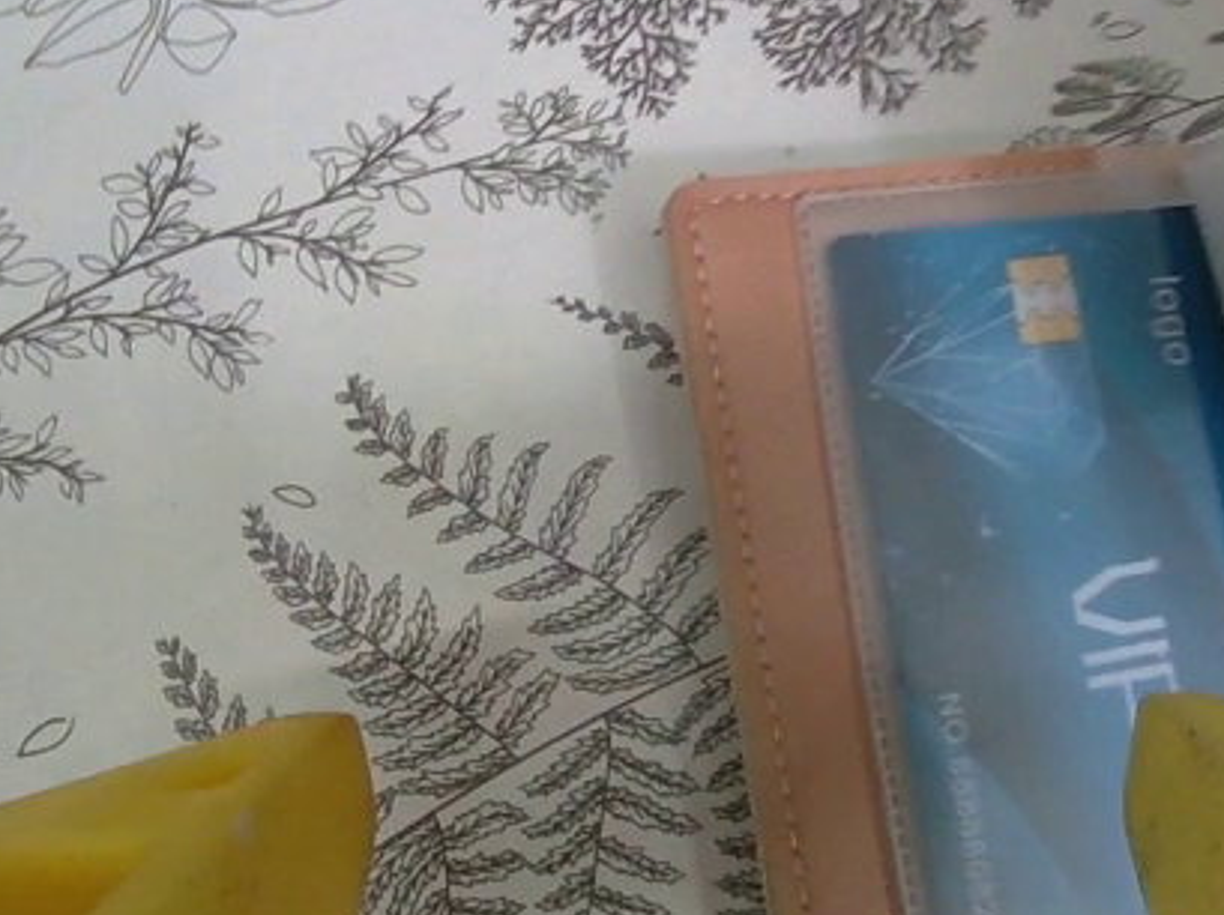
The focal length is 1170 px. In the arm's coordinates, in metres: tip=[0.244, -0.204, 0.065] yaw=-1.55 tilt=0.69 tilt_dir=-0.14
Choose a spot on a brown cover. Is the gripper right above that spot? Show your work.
Brown cover: pixel (734, 228)
Where the gripper would land: (695, 710)
Gap right in the picture ≈ 0.004 m
Gap up in the picture ≈ 0.059 m
Picture right, in the arm's axes = (cos(yaw), sin(yaw)) = (cos(-1.55), sin(-1.55)) = (0.021, -1.000)
Picture up, in the arm's axes = (-sin(yaw), cos(yaw)) = (1.000, 0.021)
Move = gap right * picture right + gap up * picture up = 0.004 * (0.021, -1.000) + 0.059 * (1.000, 0.021) = (0.059, -0.003) m
Target = tip + move = (0.244, -0.204) + (0.059, -0.003) = (0.303, -0.207) m
Distance to move = sqrt(0.059^2 + (-0.003)^2) = 0.059 m
Lined up (within 0.02 m)? 0.059 >= 0.02, so no
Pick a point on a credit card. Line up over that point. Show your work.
Credit card: pixel (1066, 551)
Where the gripper would land: (695, 710)
Gap right in the picture ≈ 0.044 m
Gap up in the picture ≈ 0.018 m
Picture right, in the arm's axes = (cos(yaw), sin(yaw)) = (cos(-1.55), sin(-1.55)) = (0.021, -1.000)
Picture up, in the arm's axes = (-sin(yaw), cos(yaw)) = (1.000, 0.021)
Move = gap right * picture right + gap up * picture up = 0.044 * (0.021, -1.000) + 0.018 * (1.000, 0.021) = (0.019, -0.044) m
Target = tip + move = (0.244, -0.204) + (0.019, -0.044) = (0.263, -0.248) m
Distance to move = sqrt(0.019^2 + (-0.044)^2) = 0.048 m
Lined up before moving (within 0.02 m)? 0.048 >= 0.02, so no
